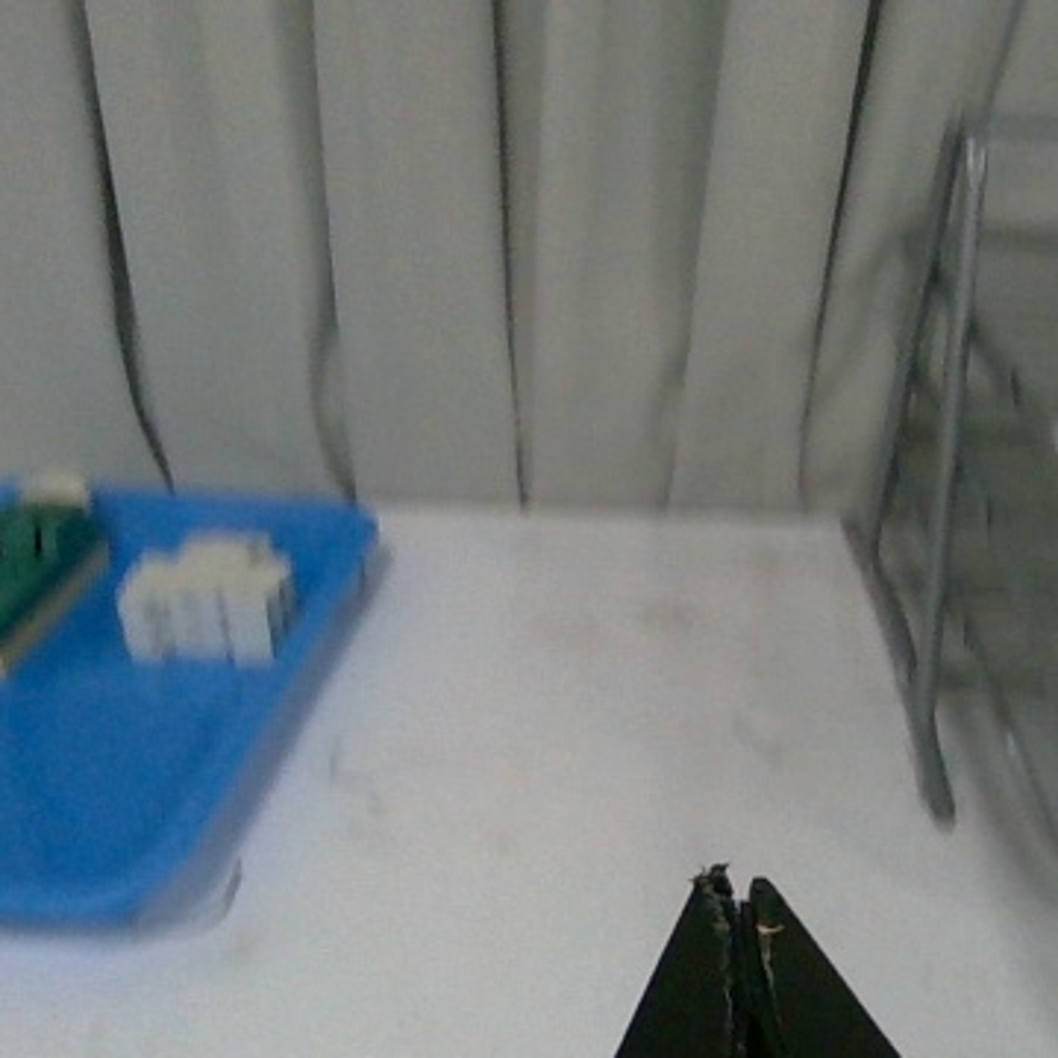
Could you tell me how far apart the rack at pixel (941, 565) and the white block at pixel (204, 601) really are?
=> About 341mm apart.
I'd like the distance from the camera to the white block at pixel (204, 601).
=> Its depth is about 556mm.
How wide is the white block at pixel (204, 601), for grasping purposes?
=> 83mm, roughly.
